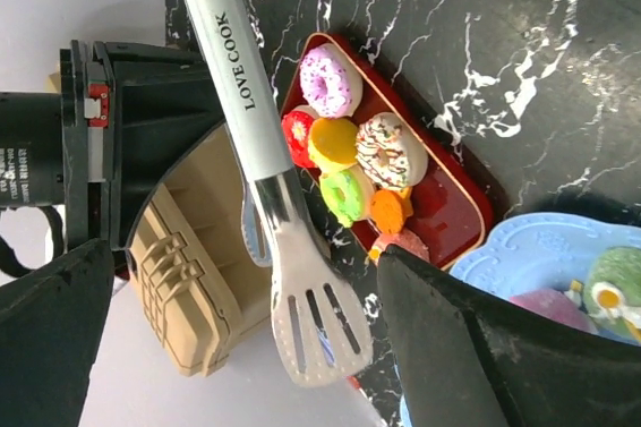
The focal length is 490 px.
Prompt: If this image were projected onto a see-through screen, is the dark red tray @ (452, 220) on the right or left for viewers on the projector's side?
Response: right

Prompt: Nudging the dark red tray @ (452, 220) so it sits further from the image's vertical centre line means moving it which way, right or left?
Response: right

